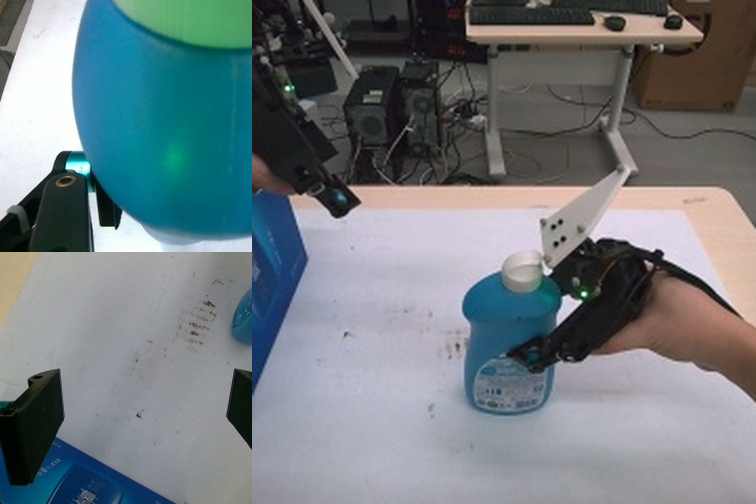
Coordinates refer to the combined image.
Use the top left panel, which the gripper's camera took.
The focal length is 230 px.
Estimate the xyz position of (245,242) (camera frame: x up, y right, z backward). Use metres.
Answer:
(-0.088, 0.090, -0.161)

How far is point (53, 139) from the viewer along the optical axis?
0.749 ft

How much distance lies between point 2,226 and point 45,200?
0.047ft

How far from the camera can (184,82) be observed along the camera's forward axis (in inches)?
1.98

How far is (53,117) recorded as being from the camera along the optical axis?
24.0 centimetres

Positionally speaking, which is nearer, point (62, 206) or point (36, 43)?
point (62, 206)

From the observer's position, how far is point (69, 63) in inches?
10.61

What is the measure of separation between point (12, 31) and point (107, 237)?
1.491 m

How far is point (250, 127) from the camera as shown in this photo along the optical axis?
0.156ft

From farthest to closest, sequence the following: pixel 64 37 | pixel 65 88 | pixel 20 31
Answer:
pixel 20 31
pixel 64 37
pixel 65 88

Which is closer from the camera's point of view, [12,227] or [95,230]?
[12,227]

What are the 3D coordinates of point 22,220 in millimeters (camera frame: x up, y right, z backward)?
(-30, -32, -77)

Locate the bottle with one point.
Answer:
[207,130]

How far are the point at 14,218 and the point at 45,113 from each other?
0.179 metres

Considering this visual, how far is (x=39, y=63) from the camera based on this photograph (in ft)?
0.909

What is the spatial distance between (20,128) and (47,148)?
0.129ft

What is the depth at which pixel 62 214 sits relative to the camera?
0.209ft

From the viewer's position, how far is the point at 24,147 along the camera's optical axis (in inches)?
9.07
